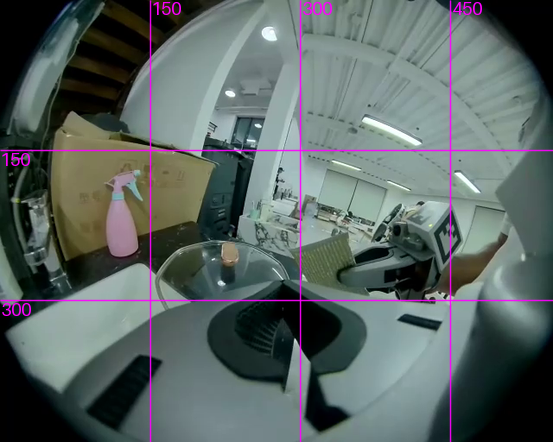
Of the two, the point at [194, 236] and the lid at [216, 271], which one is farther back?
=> point at [194, 236]
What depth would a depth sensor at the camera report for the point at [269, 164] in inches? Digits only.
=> 53.4
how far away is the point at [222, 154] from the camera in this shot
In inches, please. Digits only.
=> 38.9
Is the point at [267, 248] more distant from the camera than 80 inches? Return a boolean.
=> false
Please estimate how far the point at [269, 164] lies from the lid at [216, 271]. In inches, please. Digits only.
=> 50.7
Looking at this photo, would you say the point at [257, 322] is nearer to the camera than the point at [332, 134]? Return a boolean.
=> true
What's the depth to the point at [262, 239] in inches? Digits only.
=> 36.9
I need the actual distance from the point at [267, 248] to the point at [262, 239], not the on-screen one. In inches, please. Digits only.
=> 2.9
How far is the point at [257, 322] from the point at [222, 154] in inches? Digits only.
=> 47.0
